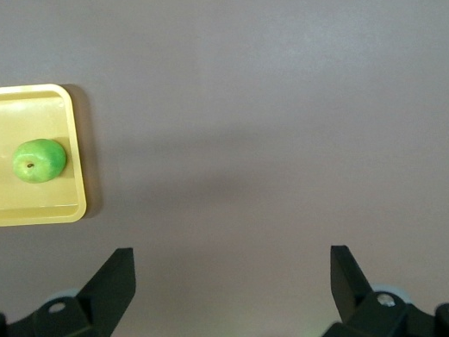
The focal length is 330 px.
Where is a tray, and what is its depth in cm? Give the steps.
Pixel: (14, 115)
Opposite edges: (24, 86), (31, 223)
Size in pixels = sqrt((31 - 24)^2 + (223 - 86)^2) = 137 px
True size: about 26.0 cm
Distance = focal length * true size / size in pixels = 330 * 26.0 / 137 = 62.6 cm
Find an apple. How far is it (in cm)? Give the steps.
Pixel: (39, 160)
Opposite edges: (39, 139), (39, 182)
Size in pixels = 182 - 139 = 43 px
True size: about 7.6 cm
Distance = focal length * true size / size in pixels = 330 * 7.6 / 43 = 58.3 cm
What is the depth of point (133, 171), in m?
0.646
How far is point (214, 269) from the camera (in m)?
0.668
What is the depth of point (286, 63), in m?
0.605
